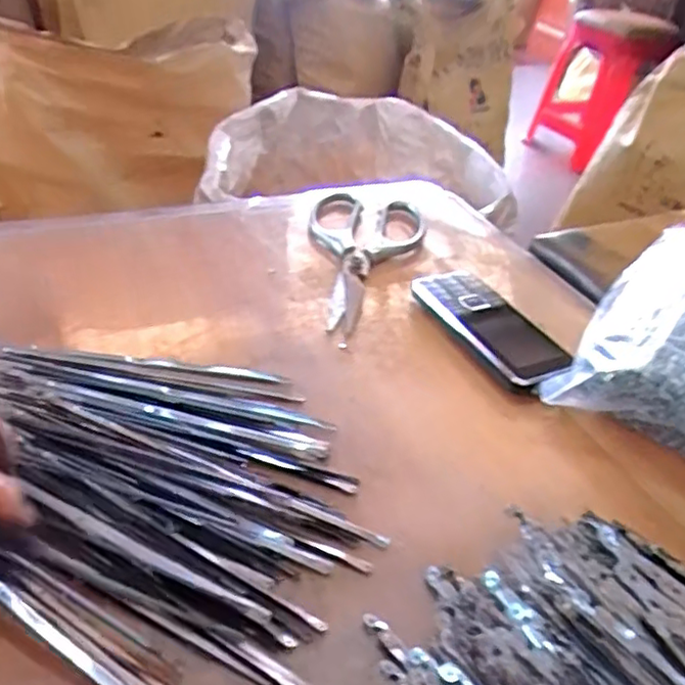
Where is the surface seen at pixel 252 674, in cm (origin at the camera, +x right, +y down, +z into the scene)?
(-3.5, 12.8, 25.6)

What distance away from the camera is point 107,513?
11.67 inches

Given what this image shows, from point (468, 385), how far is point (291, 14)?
5.876 ft

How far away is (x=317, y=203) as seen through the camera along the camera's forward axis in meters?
0.59

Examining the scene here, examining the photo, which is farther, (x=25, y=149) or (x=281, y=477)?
(x=25, y=149)

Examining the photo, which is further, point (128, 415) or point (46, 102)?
point (46, 102)

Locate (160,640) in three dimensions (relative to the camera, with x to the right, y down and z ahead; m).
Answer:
(-0.071, 0.117, 0.260)

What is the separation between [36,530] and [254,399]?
0.13m

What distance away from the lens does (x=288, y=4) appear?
1883 millimetres

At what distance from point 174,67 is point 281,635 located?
2.335 feet

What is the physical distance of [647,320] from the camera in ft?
1.53

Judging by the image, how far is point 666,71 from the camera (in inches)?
59.31

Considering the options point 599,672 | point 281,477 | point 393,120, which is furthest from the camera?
point 393,120

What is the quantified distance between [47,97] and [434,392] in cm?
65.7

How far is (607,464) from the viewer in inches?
14.67

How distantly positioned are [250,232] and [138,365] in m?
0.20

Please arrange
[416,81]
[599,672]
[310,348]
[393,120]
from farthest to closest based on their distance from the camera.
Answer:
[416,81], [393,120], [310,348], [599,672]

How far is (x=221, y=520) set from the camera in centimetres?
30.4

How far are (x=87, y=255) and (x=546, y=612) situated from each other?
38.6cm

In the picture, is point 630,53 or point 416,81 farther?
point 630,53

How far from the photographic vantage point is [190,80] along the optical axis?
2.687 feet

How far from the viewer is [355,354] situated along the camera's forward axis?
43.0 cm

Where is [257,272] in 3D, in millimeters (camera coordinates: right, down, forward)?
(-64, -53, 499)
